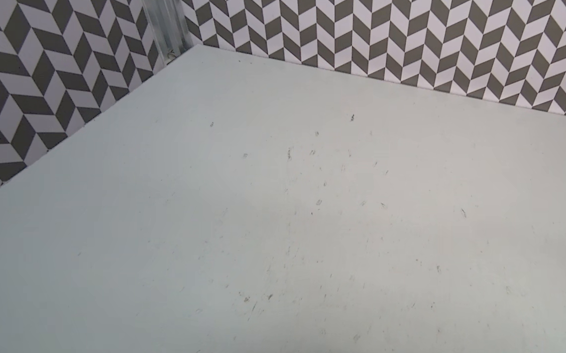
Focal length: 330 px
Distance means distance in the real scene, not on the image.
Report the point-to-point distance between the spot at (524, 5) and the spot at (170, 100). Don't use digits. Answer: Forty-three centimetres.
Can you see whether the spot at (86, 99) or the spot at (537, 203) is farther from the camera? Answer: The spot at (86, 99).
Distance from the spot at (13, 33) to the spot at (117, 251)? Don't use digits. Answer: Twenty-five centimetres.
Depth reading at the spot at (426, 206)? Don't use digits. Answer: Twenty-nine centimetres.
how far between the spot at (537, 203) and the spot at (86, 99)
Don't use digits. Answer: Fifty-two centimetres.
How far away from the viewer does the spot at (13, 33) sit? Don't use digits. Answer: Forty-two centimetres.
Between the spot at (117, 251) and the spot at (170, 100), which is further from where the shot was taken? Answer: The spot at (170, 100).
Distance of the spot at (524, 5) from the lens? Don't use digits. Answer: Thirty-six centimetres.
